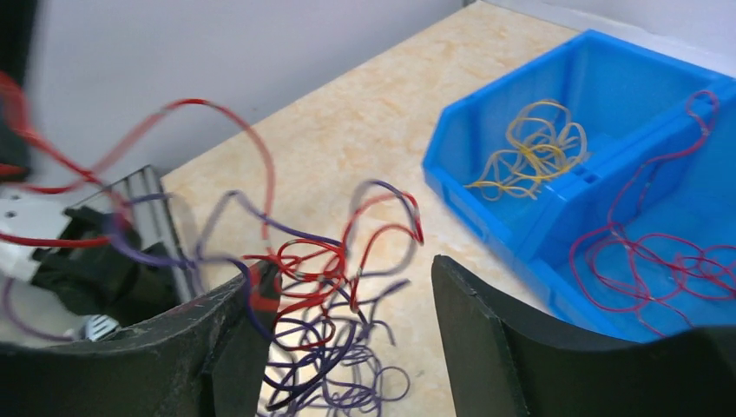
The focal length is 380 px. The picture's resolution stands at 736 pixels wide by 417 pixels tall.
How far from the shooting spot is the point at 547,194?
0.298 metres

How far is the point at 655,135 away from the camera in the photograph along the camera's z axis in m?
0.304

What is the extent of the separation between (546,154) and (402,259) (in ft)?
0.700

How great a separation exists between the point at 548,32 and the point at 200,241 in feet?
2.129

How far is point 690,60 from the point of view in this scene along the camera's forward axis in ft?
1.696

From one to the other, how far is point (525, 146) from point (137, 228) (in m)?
0.554

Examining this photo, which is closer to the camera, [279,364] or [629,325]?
[629,325]

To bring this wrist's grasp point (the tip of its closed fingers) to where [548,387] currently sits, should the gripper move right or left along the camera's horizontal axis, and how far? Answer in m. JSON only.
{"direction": "right", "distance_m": 0.032}

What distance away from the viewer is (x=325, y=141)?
58.8 cm

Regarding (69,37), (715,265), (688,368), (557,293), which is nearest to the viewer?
(688,368)

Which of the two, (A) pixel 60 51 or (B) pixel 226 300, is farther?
(A) pixel 60 51

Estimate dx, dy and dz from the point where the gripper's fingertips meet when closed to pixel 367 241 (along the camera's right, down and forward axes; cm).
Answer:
(0.3, 1.5, 29.9)

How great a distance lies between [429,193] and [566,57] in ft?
0.706

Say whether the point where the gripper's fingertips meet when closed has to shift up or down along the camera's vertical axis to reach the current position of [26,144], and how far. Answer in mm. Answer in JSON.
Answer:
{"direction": "up", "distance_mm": 36}

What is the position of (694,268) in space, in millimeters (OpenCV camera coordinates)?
(296, 52, 337)

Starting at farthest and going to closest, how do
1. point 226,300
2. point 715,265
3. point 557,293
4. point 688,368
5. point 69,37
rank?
point 69,37 > point 715,265 > point 557,293 > point 226,300 > point 688,368

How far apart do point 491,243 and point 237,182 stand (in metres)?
0.391

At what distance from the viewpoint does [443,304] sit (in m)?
0.128

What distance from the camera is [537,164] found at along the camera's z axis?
0.436 meters

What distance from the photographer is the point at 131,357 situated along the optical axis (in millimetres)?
52

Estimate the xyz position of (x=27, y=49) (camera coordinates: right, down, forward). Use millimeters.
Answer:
(-95, -45, 103)

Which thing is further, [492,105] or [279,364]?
[492,105]

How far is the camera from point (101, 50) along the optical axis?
1.757ft

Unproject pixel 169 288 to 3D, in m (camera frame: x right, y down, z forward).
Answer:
(-0.248, 0.097, 0.466)

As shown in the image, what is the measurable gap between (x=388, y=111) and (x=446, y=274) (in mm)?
505

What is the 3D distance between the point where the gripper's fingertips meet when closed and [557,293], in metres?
0.223

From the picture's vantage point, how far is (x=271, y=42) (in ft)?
2.130
